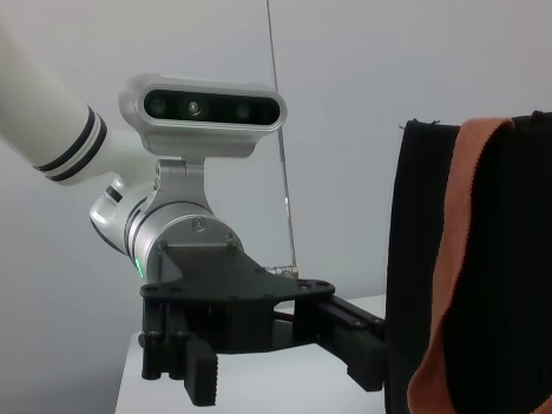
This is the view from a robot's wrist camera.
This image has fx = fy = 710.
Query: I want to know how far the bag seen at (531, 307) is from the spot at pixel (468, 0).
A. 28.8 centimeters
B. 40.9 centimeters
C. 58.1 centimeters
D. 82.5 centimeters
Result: C
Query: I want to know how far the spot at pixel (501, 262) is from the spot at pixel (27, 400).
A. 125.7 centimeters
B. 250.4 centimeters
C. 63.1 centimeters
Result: C
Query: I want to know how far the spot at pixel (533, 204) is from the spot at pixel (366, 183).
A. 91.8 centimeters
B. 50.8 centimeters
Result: B
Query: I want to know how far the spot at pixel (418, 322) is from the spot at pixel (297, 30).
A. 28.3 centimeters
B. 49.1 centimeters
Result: B
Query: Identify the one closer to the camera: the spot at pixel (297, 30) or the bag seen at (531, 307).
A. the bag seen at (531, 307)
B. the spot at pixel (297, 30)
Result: A
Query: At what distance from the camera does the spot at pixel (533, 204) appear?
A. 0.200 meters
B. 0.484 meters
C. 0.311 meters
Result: C
